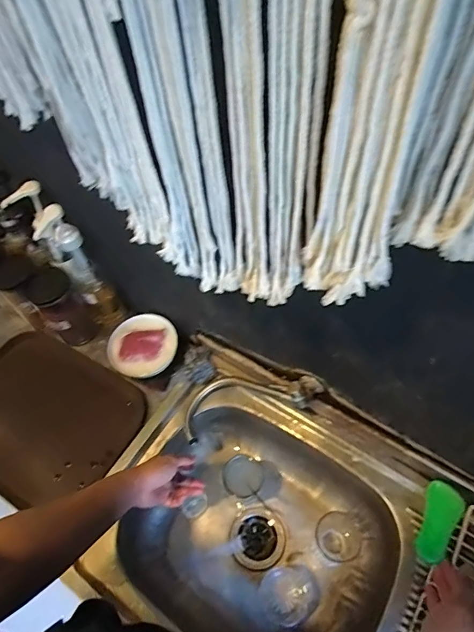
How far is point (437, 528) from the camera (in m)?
0.67
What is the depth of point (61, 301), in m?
0.88
